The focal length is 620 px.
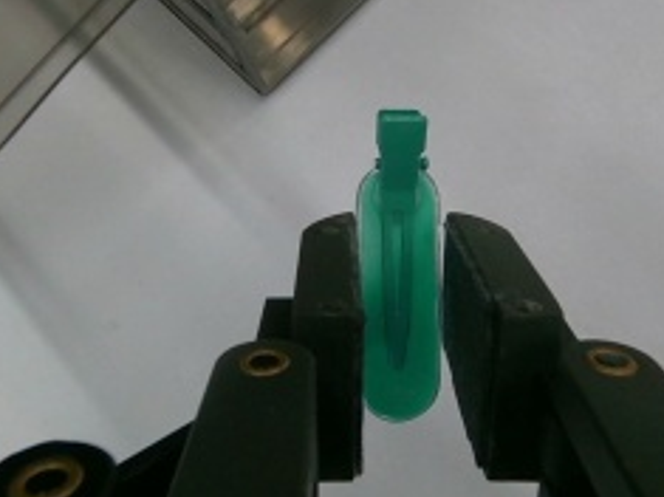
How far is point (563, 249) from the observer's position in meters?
0.17

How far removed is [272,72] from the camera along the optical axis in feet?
0.62

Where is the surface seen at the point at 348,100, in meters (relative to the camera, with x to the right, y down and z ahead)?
(0.005, -0.047, 0.193)

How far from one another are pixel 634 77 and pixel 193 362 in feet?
0.51

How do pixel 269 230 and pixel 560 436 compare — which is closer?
pixel 560 436

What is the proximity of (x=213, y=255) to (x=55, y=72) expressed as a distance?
0.08 meters

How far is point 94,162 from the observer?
20.6cm

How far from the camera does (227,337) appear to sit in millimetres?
185

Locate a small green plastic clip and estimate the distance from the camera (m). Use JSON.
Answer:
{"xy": [402, 280], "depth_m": 0.091}

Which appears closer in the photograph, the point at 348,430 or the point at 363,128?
the point at 348,430

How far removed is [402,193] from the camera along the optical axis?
8.9 centimetres

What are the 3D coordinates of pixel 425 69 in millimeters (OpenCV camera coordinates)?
(29, -56, 190)

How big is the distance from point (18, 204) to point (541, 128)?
0.560ft

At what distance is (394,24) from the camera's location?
0.640 feet

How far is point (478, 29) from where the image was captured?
19.0cm

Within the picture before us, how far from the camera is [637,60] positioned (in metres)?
0.18

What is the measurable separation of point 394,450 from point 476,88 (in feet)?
0.36

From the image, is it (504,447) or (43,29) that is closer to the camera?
(504,447)
